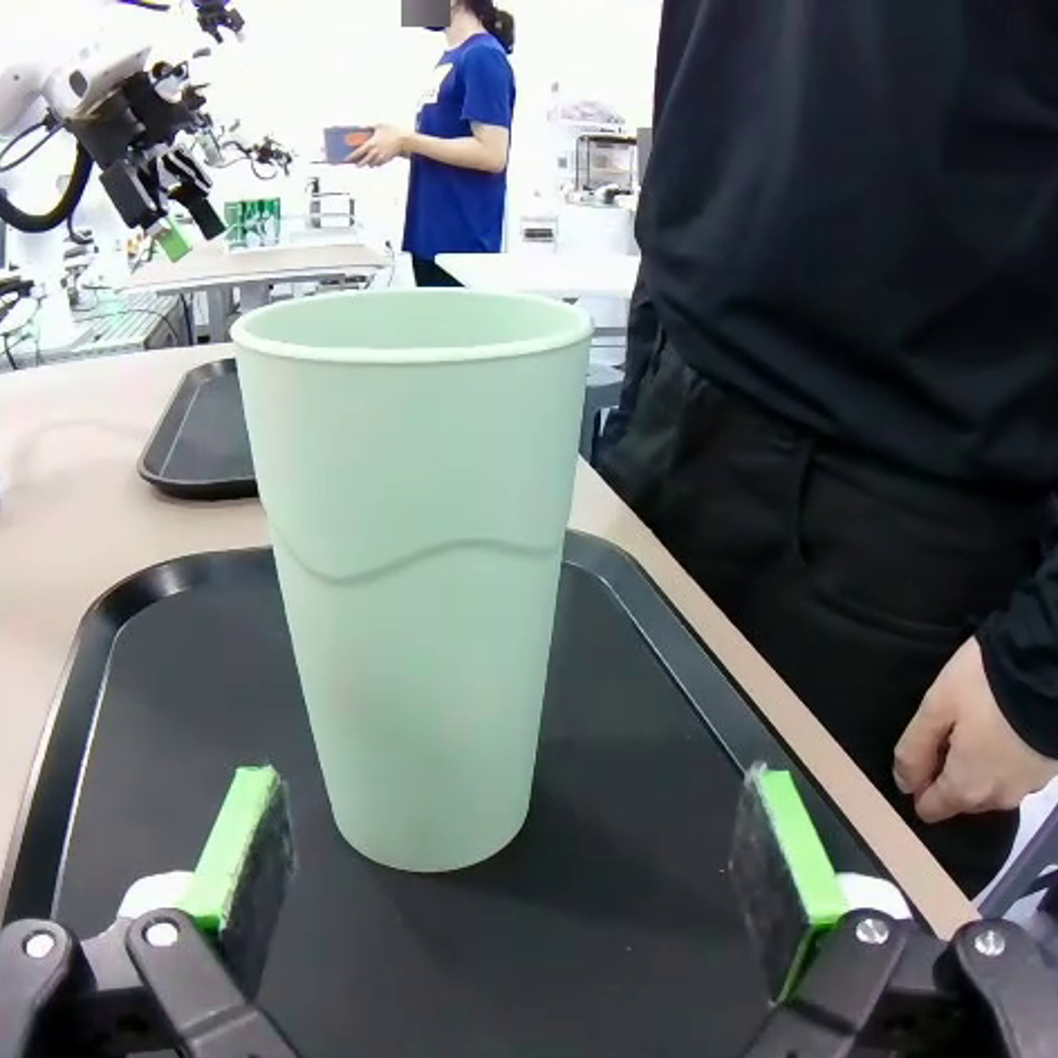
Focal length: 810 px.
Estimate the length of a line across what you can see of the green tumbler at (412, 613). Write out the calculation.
Actual size ≈ 17.4 cm
Opposite edges: (412, 290), (412, 870)
Size in the image = 870 - 290 = 580 px
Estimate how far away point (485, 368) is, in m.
0.162
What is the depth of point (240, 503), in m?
0.496
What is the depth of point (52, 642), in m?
0.352
